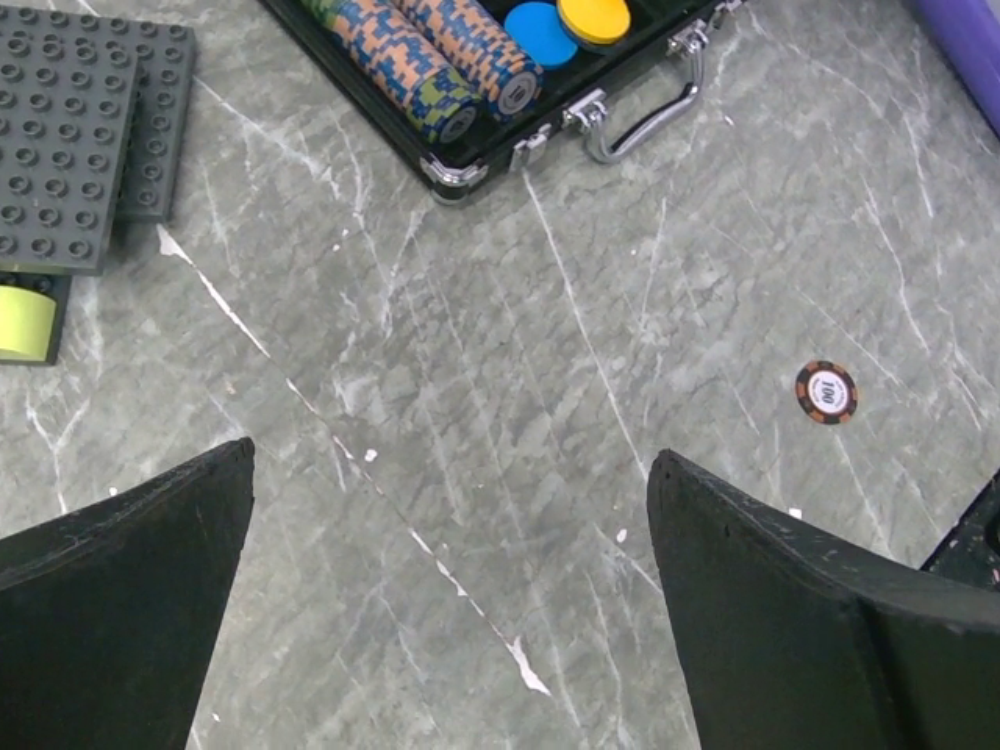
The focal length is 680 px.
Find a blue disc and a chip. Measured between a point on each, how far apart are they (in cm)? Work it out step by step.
Blue disc: at (535, 30), depth ≈ 43.2 cm
Chip: at (825, 386), depth ≈ 41.1 cm
Difference across the image ≈ 28.9 cm
Depth difference = 43.2 − 41.1 = 2.1 cm
Straight-line distance = √(difference across the image² + depth difference²) = √(28.9² + 2.1²) = 29.0 cm
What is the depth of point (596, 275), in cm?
40.9
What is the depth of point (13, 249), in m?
0.304
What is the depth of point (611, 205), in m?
0.424
